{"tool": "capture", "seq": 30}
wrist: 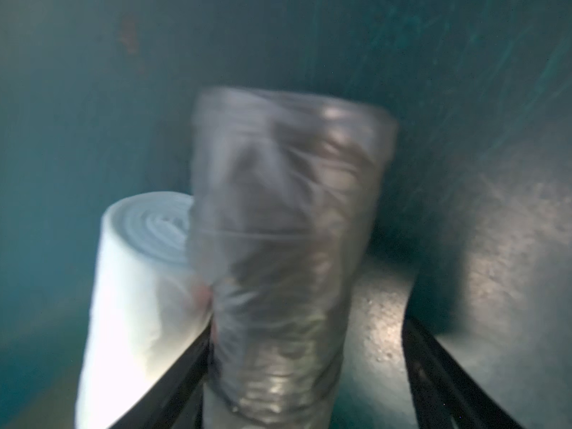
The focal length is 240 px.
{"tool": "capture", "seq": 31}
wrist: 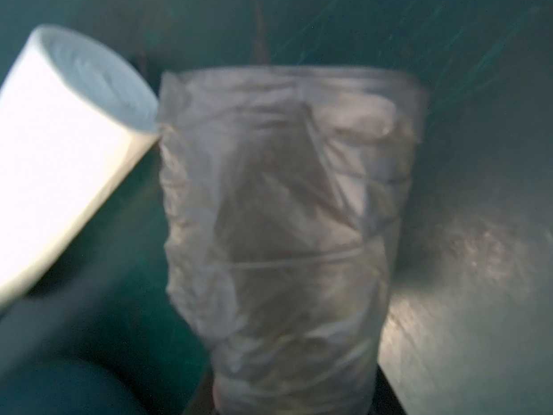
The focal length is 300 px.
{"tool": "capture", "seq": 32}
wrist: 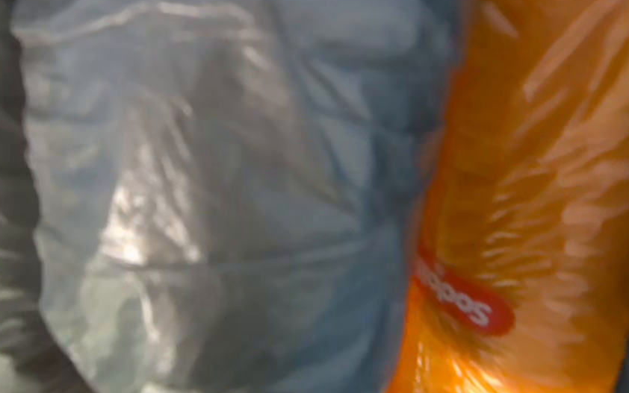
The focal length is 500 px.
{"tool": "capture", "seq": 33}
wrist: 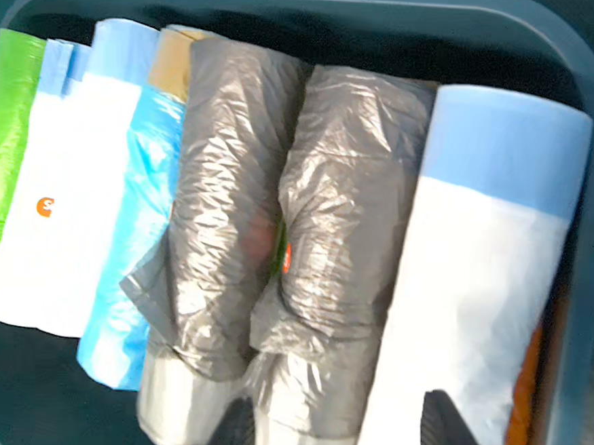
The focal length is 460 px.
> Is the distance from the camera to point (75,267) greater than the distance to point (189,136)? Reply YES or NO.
YES
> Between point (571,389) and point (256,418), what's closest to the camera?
Point (571,389) is the nearer one.
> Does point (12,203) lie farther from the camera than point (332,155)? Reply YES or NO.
YES
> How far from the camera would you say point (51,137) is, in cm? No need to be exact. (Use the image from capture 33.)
Its depth is about 25 cm.
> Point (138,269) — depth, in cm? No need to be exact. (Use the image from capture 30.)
That's 9 cm.
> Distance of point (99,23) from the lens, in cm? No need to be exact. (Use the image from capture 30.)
11 cm from the camera.
